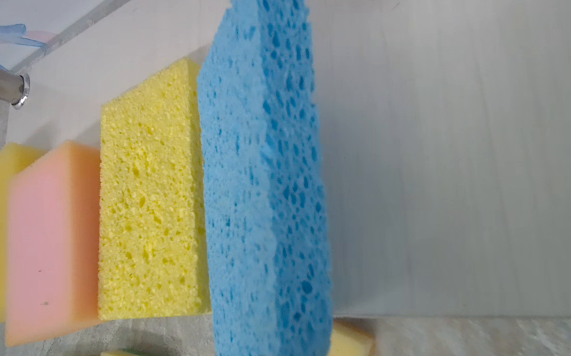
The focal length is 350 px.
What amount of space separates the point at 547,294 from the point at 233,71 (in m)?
0.115

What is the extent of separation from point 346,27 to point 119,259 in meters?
0.159

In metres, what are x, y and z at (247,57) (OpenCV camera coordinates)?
(-0.010, -0.030, 0.096)

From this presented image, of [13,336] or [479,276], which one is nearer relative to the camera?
[479,276]

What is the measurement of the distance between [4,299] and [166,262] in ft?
0.449

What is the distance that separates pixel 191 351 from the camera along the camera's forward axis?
0.834 feet

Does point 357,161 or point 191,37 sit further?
point 191,37

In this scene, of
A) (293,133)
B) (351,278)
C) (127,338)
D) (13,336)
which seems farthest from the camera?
(127,338)

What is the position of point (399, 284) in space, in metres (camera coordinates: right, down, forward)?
(0.042, 0.037, 0.125)

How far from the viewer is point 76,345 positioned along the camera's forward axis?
0.328 meters

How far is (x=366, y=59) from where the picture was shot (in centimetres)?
14.8

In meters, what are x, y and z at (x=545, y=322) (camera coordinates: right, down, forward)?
(0.117, 0.061, 0.152)

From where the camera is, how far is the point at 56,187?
20.6 centimetres

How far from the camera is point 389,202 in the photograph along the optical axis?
5.23 inches

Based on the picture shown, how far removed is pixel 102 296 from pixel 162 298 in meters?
0.047

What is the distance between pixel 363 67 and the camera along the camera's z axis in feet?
0.486

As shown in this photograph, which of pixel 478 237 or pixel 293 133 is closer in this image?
pixel 293 133

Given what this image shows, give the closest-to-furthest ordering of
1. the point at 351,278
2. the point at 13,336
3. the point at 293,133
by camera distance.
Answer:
the point at 293,133, the point at 351,278, the point at 13,336

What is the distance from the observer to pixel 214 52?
124 millimetres

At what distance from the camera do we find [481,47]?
0.125m

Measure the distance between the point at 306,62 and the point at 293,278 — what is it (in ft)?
0.167

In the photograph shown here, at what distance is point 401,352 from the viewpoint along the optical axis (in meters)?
0.180

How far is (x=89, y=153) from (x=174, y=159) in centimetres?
7.4
